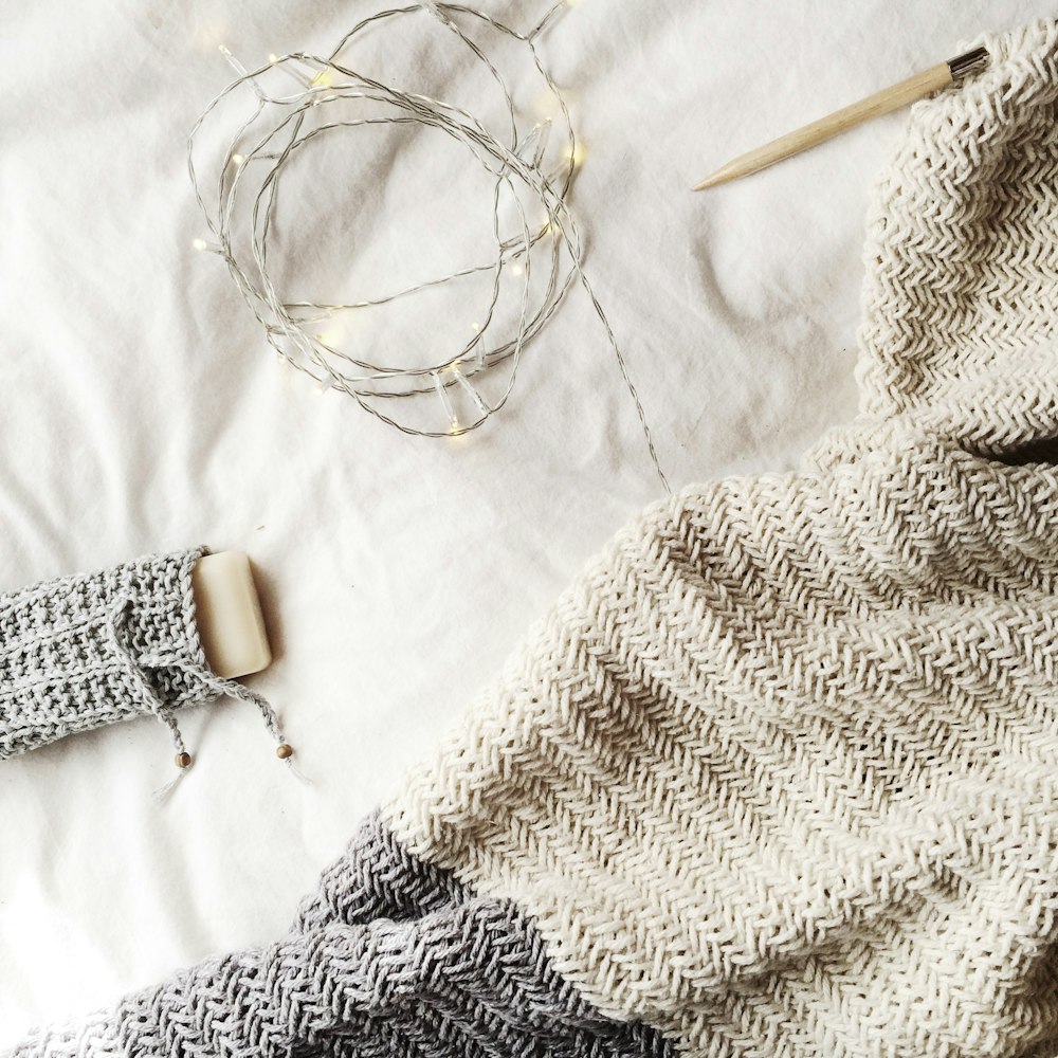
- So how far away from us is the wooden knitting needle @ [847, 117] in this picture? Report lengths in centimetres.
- Approx. 60.5 centimetres.
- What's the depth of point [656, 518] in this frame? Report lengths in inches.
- Approx. 23.2 inches.
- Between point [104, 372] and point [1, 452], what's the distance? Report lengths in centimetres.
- Approx. 5.4 centimetres.
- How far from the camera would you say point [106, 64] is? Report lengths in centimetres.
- Approx. 61.0 centimetres.
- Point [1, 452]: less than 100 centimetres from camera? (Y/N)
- Y.
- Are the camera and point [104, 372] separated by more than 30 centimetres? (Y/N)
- Y.
